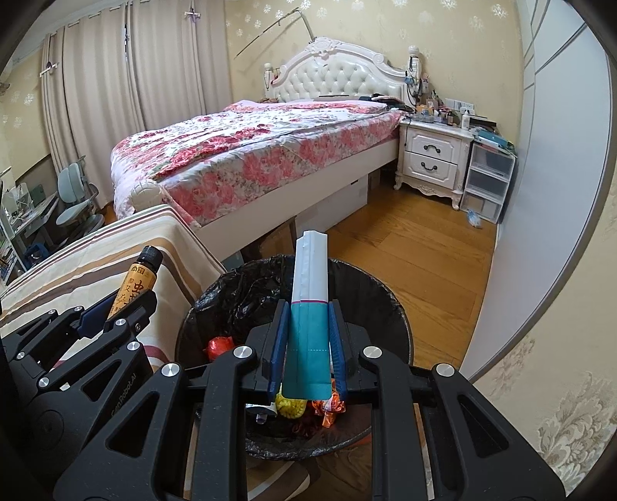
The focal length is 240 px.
**the spot at <116, 298> or the spot at <403, 435> nearer to camera**
That would be the spot at <403, 435>.

**Say the depth of the spot at <419, 311>.**
Somewhere near 87.3 centimetres.

**If I'm looking through this camera, how far away is the spot at <351, 128>?**
Maybe 107.9 centimetres.

**The spot at <221, 381> — depth?**
That's 6.1 centimetres.

**Can you estimate how far the spot at <351, 128> is from the spot at <221, 381>?**
The distance is about 122.9 centimetres.

**Looking at this photo, what's the depth of the spot at <274, 158>?**
I'd say 82.9 centimetres.

**Give me the range from the camera to the spot at <279, 115>.**
The spot at <279, 115> sits about 125.0 centimetres away.

